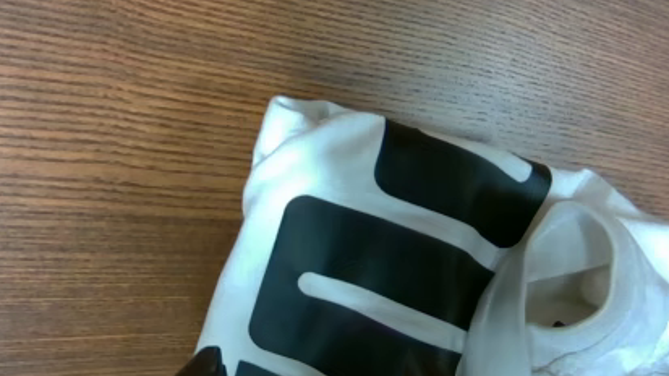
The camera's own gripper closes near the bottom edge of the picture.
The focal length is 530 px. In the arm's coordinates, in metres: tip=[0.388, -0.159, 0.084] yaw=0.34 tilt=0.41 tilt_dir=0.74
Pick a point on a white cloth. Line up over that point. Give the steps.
White cloth: at (606, 273)
Going straight down, the gripper lands at: (210, 208)
Error right in the image ≈ 0.113 m
Error up in the image ≈ -0.014 m
Image right, in the arm's axes = (cos(yaw), sin(yaw)) = (cos(0.34), sin(0.34)) = (0.943, 0.333)
Image up, in the arm's axes = (-sin(yaw), cos(yaw)) = (-0.333, 0.943)
Move = error right · image right + error up · image up = 0.113 · (0.943, 0.333) + (-0.014) · (-0.333, 0.943) = (0.111, 0.024) m
New position = tip + move = (0.388, -0.159) + (0.111, 0.024) = (0.499, -0.135) m
Length of the move = √(0.111² + 0.024²) = 0.114 m
Lined up already (within 0.02 m)? 0.114 ≥ 0.02, so no
